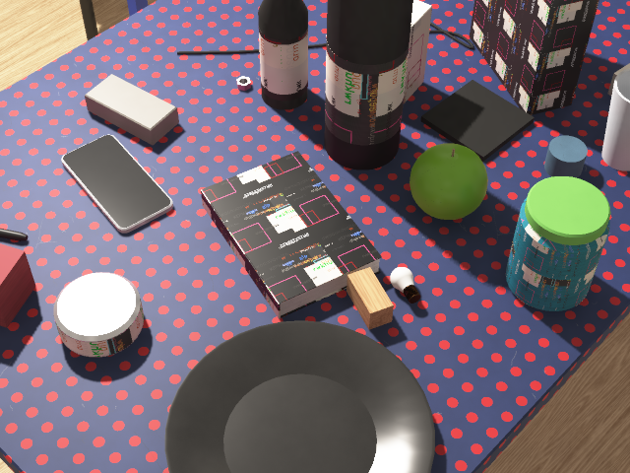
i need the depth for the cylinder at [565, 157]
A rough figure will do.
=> 45 in
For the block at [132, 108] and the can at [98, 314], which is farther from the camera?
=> The block
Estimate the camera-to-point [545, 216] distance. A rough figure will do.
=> 38 in
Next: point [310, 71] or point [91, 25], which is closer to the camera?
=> Point [310, 71]
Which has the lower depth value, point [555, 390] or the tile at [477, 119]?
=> Point [555, 390]
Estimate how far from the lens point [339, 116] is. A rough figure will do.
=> 44 in
